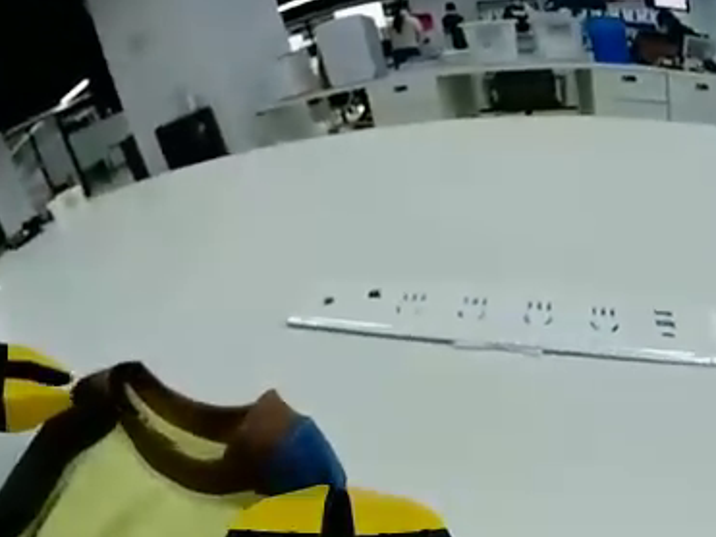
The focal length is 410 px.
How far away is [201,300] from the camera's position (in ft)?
1.169

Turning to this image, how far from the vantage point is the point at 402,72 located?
2064 mm

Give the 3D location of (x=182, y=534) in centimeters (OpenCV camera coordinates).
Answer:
(-8.1, 12.1, 14.7)

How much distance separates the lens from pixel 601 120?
58.2 centimetres

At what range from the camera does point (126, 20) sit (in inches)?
90.29

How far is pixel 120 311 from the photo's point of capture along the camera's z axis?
385 mm

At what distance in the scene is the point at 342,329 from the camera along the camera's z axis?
27.1cm

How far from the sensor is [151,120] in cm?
269.9

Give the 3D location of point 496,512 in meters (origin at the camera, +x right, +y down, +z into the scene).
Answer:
(0.058, 0.097, 0.138)

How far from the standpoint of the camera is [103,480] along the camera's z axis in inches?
6.90

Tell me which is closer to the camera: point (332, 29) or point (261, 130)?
point (332, 29)

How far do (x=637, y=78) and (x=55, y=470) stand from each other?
2.193 m

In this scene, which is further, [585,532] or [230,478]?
[230,478]

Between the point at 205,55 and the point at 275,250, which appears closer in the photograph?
the point at 275,250

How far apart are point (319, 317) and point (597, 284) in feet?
0.642

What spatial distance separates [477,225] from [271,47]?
3.081 m

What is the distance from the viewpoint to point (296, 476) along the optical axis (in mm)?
128

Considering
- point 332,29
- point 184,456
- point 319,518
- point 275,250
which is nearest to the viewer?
point 319,518

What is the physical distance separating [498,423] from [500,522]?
0.170 feet

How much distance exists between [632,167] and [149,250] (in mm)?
643

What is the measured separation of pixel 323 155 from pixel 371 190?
0.259 metres

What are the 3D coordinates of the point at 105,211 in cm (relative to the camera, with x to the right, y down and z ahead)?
(-68.4, -17.2, 95.9)

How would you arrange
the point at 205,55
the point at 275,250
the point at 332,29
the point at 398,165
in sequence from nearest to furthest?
the point at 275,250, the point at 398,165, the point at 332,29, the point at 205,55
